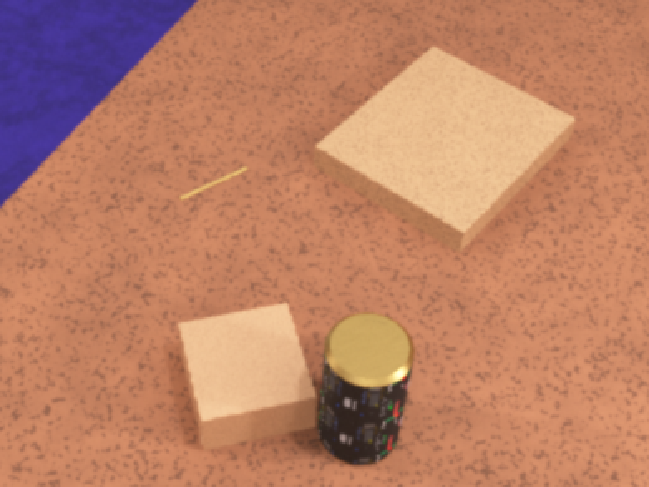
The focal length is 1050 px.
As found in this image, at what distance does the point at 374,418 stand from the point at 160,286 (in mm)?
265

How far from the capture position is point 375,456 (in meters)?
0.829

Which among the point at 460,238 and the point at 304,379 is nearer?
the point at 304,379

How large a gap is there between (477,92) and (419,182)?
0.484 feet

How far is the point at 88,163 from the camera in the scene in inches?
41.17

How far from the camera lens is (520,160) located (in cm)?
103.3

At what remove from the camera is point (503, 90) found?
1.100 meters

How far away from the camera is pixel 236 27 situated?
3.927ft

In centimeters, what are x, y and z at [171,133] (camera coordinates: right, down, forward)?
(-15.7, -11.3, 107.9)

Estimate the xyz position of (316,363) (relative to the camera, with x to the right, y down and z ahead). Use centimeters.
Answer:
(-0.7, 10.3, 90.2)

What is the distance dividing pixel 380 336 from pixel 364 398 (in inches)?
1.85

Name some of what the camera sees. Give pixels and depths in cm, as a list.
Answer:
- can [364,388]: 75.1 cm
- box [444,147]: 104.1 cm

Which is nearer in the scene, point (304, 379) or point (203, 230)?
point (304, 379)

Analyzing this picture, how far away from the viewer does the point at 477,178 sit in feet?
3.329

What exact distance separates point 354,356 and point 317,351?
0.500ft

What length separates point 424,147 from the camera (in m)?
1.040

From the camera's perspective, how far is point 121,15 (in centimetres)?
244.4
